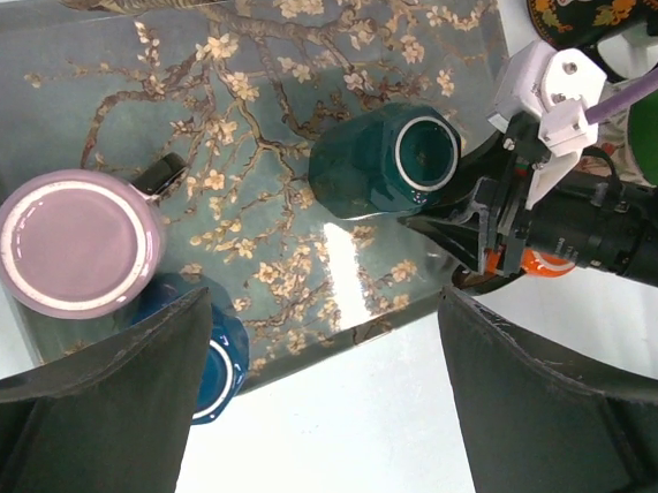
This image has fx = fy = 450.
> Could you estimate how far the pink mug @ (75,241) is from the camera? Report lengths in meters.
around 0.244 m
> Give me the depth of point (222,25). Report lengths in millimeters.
around 345 mm
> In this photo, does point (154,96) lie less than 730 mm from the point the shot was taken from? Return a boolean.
true
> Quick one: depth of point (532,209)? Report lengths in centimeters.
around 26.1 cm
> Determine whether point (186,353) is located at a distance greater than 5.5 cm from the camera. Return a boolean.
true
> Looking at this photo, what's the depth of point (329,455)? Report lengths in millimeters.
around 400 mm
